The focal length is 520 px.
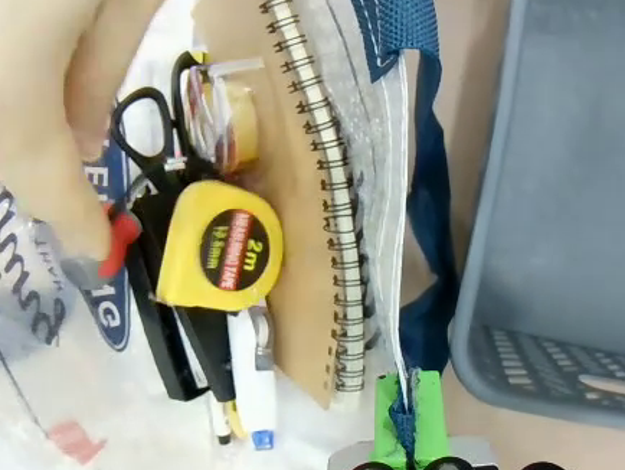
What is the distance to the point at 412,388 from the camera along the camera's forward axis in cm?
14.2

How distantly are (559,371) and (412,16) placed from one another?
0.196 metres

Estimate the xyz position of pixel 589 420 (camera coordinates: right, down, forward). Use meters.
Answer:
(0.113, 0.075, 0.183)

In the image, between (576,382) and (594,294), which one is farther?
(594,294)

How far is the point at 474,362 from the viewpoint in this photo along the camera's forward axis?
0.198m

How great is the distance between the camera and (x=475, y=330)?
1.015 ft

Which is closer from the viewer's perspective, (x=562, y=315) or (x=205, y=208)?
(x=205, y=208)

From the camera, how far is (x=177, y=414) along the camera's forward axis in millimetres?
341

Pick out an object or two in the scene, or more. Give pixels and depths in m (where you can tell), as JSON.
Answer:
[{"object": "yellow tape measure", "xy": [223, 265]}, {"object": "brown spiral notebook", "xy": [301, 196]}, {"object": "navy handle", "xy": [398, 22], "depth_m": 0.123}]

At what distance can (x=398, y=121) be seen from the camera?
129 millimetres

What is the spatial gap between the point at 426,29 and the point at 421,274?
9.05 inches

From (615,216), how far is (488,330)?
0.124 m

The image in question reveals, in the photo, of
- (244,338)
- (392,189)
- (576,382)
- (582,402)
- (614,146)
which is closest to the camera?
(392,189)

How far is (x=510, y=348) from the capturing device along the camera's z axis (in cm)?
27.0

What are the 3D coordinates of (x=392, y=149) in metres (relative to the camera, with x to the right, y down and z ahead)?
(0.020, -0.022, 0.133)

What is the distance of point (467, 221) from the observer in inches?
13.18

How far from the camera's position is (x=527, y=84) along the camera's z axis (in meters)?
0.331

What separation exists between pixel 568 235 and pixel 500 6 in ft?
0.560
